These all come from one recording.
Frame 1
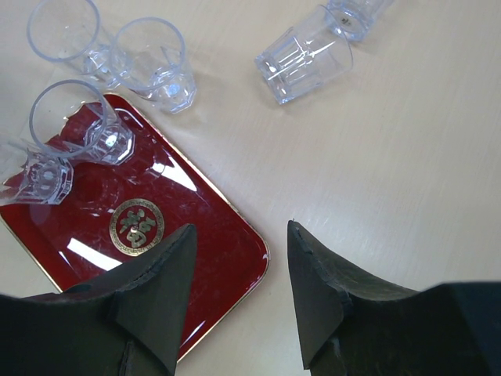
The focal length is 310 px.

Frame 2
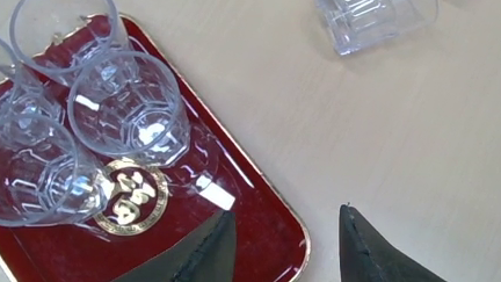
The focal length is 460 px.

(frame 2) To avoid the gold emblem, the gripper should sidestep right.
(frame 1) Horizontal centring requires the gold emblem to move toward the right.
